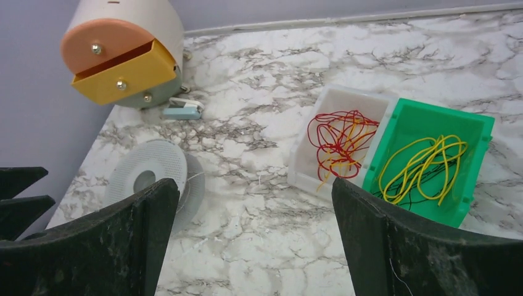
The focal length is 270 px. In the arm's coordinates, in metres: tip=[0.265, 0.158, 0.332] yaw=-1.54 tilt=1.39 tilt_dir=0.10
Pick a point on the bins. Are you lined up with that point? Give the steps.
Bins: at (311, 161)
Spot straight below the gripper: (330, 256)
Gap right in the picture ≈ -0.014 m
Gap up in the picture ≈ 0.162 m
Picture right, in the arm's axes = (cos(yaw), sin(yaw)) = (cos(-1.54), sin(-1.54)) = (0.031, -1.000)
Picture up, in the arm's axes = (-sin(yaw), cos(yaw)) = (1.000, 0.031)
Move = gap right × picture right + gap up × picture up = -0.014 × (0.031, -1.000) + 0.162 × (1.000, 0.031) = (0.162, 0.019) m
Target = tip + move = (0.265, 0.158) + (0.162, 0.019) = (0.427, 0.177) m
Distance to move = √(0.162² + 0.019²) = 0.163 m
Lined up (within 0.02 m)? 0.163 ≥ 0.02, so no
